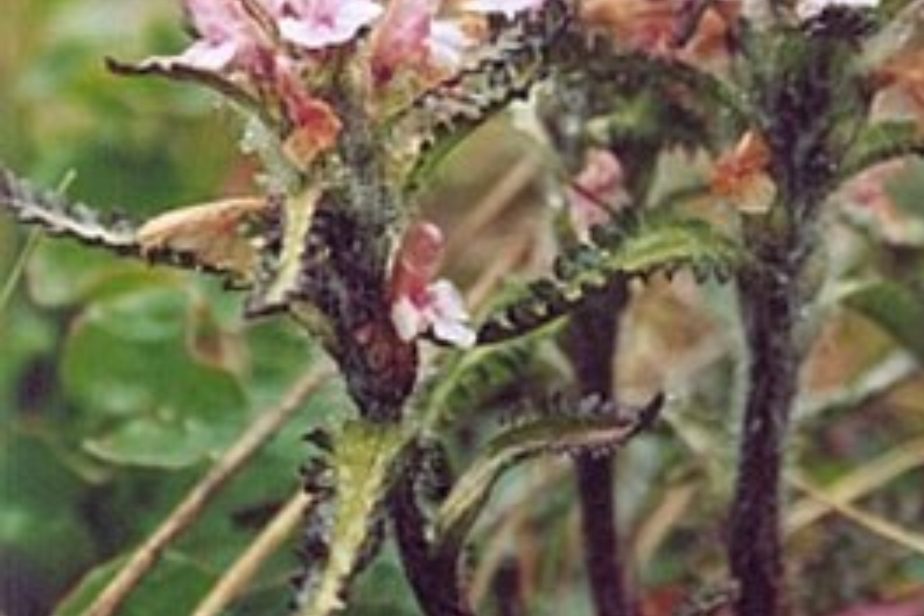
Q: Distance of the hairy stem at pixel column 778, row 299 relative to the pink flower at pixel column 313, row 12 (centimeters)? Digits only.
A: 5.2
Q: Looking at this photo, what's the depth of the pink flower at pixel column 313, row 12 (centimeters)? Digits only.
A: 30.1
